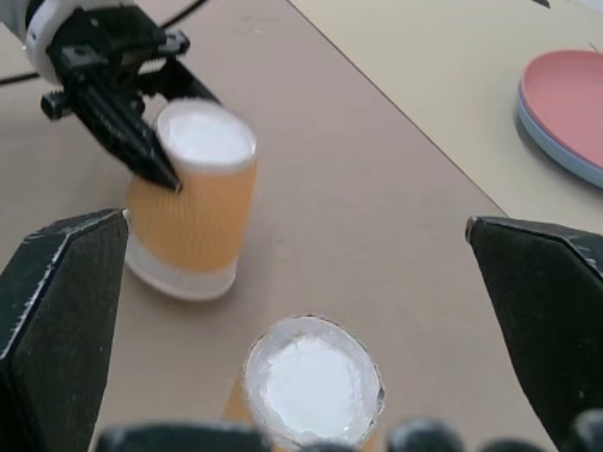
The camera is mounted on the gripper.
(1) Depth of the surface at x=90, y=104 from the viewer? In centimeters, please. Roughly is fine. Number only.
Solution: 26
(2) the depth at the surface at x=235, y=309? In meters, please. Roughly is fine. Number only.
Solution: 0.31
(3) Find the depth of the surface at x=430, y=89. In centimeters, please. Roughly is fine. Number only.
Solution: 53
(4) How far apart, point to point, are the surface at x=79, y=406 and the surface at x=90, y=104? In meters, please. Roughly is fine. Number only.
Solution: 0.22
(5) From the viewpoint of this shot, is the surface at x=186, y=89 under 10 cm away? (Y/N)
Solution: N.
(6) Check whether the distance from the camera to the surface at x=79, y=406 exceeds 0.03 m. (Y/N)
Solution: Y.
